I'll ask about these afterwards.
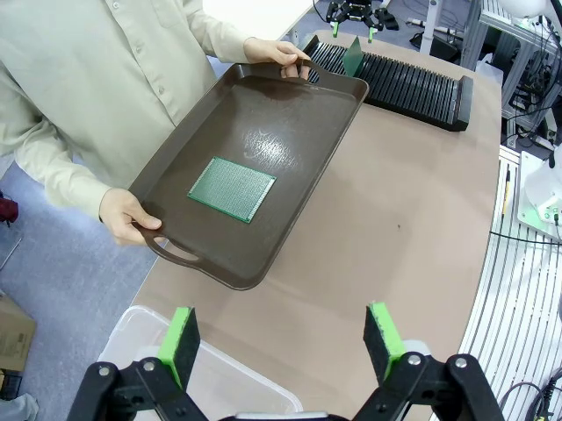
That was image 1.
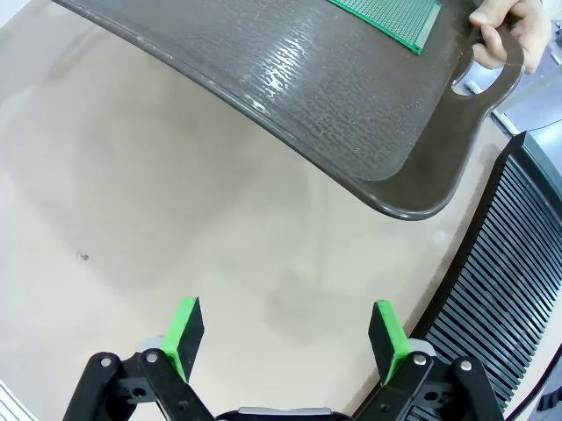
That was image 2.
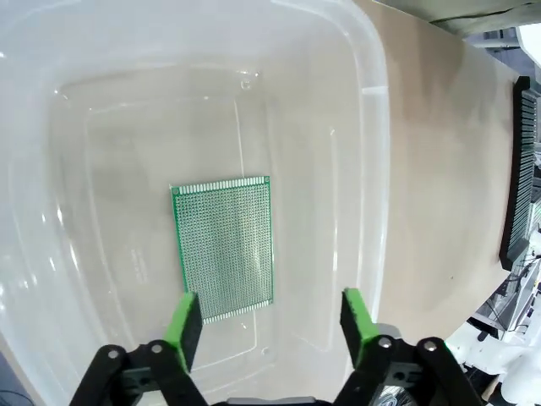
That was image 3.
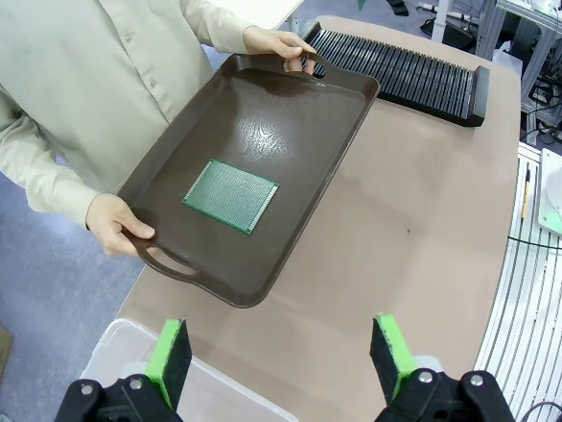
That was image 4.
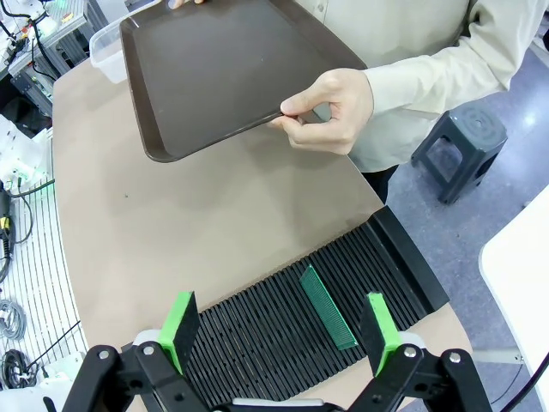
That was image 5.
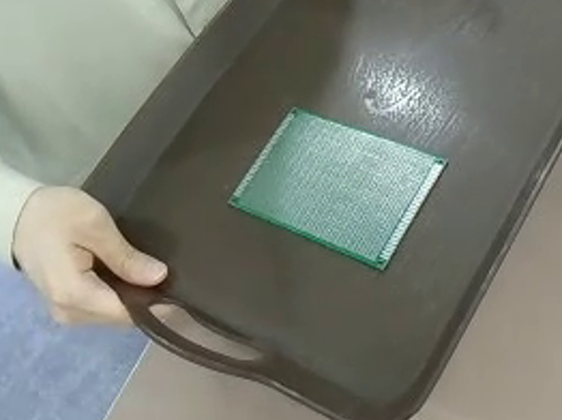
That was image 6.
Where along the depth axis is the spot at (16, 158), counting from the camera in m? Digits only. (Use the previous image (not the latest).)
0.722
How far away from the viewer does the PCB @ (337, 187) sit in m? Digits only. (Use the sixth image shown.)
0.499
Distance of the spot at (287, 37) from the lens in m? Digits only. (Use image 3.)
0.163
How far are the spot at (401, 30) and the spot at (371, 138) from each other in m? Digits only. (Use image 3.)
0.219
